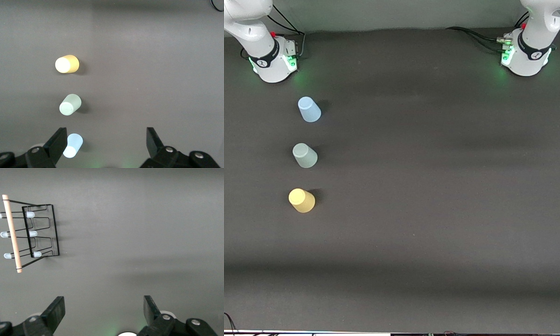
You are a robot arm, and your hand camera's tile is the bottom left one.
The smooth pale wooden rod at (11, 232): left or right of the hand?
Relative to my fingers, the smooth pale wooden rod at (11, 232) is on my left.

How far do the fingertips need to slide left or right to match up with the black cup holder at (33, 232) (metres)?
The left/right gap between the gripper fingers and the black cup holder at (33, 232) measures 0.275 metres to the left.

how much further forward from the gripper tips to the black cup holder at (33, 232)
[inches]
The black cup holder at (33, 232) lies ahead of the gripper tips, along the gripper axis, by 13.0 inches.

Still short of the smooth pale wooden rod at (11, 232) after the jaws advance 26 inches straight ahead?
nope

